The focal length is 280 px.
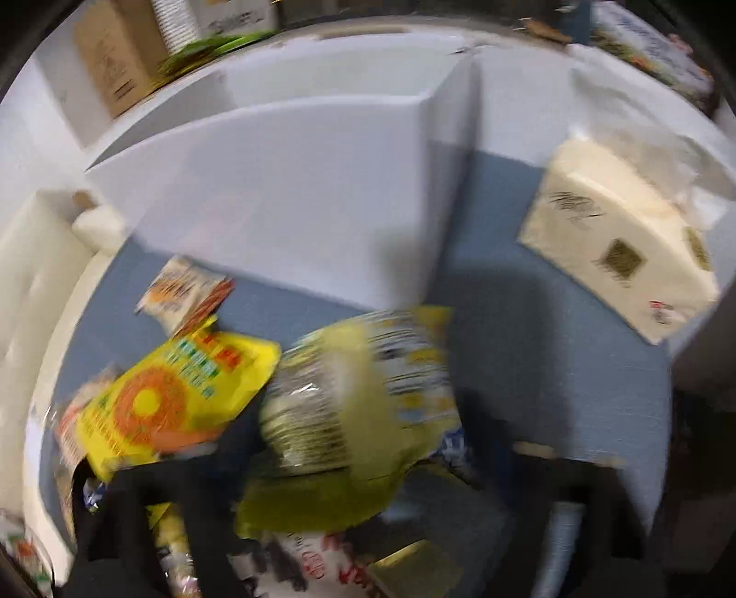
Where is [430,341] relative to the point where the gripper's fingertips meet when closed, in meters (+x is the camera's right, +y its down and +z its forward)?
(0.024, -0.028, -0.026)

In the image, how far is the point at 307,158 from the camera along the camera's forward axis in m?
0.074

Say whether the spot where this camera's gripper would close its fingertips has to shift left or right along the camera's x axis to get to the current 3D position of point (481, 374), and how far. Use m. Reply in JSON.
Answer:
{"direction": "right", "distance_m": 0.060}

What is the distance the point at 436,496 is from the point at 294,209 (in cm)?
13.8

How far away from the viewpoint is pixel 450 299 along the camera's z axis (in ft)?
0.511

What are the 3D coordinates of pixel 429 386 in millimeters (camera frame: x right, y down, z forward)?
(22, 22, 88)

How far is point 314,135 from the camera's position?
6.6 centimetres

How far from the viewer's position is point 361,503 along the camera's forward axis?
70mm

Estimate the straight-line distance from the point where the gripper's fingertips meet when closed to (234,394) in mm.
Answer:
66

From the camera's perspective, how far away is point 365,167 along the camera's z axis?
72 millimetres

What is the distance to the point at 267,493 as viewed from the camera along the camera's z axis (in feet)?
0.247

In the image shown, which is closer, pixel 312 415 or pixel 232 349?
pixel 312 415

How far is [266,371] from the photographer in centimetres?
14.5

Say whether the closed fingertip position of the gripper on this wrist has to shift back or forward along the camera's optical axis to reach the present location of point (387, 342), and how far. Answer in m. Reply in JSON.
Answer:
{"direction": "back", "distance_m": 0.030}

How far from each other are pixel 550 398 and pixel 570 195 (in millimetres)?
109

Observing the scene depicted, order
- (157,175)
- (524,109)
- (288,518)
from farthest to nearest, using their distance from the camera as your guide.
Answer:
(524,109)
(157,175)
(288,518)

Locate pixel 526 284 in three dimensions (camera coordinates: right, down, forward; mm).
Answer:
(101, -21, 153)

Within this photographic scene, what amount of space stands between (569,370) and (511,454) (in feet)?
0.306

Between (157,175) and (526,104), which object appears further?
(526,104)

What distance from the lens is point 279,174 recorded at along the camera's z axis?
0.084 m

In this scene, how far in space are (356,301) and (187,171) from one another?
0.109 meters

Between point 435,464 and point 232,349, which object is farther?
point 232,349

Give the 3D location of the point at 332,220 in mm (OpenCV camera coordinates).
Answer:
(-11, -36, 98)

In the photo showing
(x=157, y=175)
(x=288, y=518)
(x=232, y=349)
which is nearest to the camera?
(x=288, y=518)

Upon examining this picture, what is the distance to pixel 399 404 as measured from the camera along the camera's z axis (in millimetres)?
84

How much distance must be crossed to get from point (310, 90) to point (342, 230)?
231 mm

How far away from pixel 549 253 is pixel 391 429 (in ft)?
0.505
